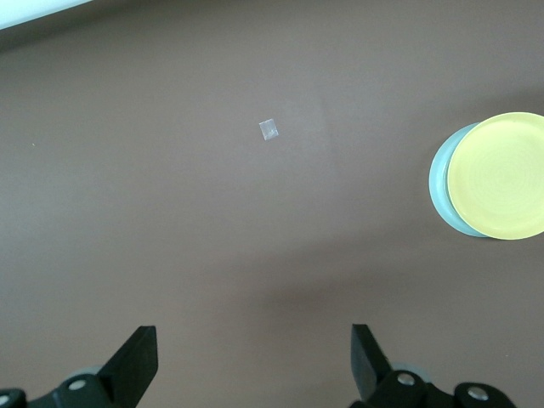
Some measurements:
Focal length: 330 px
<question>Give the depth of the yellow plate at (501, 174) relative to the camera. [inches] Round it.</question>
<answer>18in</answer>
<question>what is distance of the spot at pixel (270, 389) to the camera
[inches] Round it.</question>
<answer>23in</answer>
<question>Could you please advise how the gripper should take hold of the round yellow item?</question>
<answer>Gently, by its rim</answer>
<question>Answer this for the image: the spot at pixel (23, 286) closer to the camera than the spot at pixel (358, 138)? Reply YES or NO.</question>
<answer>NO</answer>
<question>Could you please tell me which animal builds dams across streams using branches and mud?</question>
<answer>The beaver</answer>
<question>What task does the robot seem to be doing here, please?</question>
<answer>Probably picking up or stacking plates</answer>
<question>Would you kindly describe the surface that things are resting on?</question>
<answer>They are on a plain, smooth, greyish-brown surface.</answer>
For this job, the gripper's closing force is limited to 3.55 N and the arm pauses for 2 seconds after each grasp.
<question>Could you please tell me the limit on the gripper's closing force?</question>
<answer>The gripper's closing force is limited to 3.55 N.</answer>
